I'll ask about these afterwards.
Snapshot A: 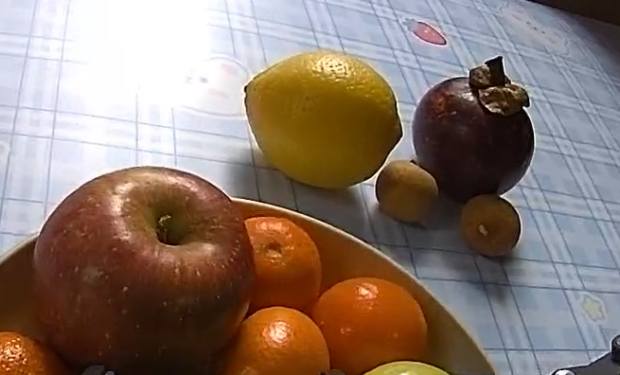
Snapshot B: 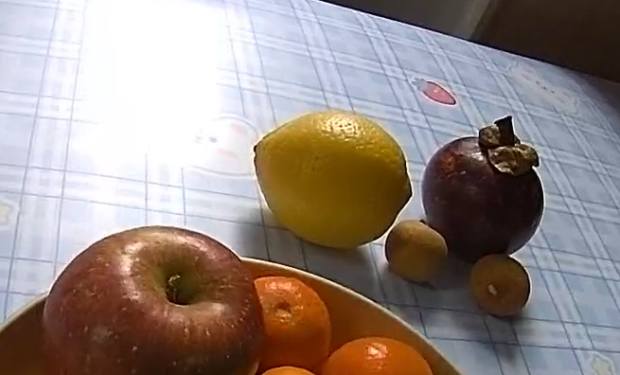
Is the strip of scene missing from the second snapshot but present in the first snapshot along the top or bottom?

Bottom

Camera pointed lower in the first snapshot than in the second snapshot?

Yes

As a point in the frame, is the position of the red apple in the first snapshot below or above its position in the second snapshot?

Above

